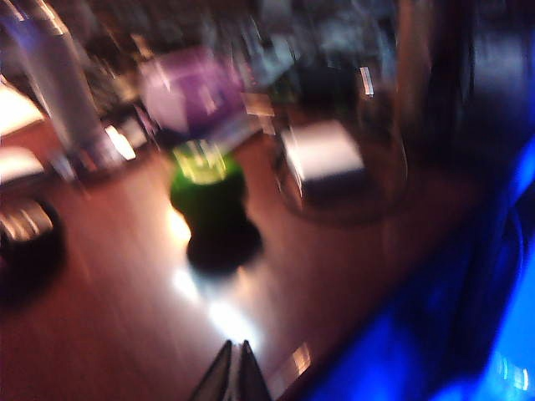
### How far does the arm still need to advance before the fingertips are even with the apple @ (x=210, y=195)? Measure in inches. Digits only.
9.7

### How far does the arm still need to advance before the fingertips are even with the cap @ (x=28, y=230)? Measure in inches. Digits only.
9.3

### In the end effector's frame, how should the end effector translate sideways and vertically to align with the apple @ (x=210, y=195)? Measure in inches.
left: 2.2, then down: 4.1

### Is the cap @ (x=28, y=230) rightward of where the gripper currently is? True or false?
false

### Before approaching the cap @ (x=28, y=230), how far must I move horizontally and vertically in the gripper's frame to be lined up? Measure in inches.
left: 9.2, then down: 5.5

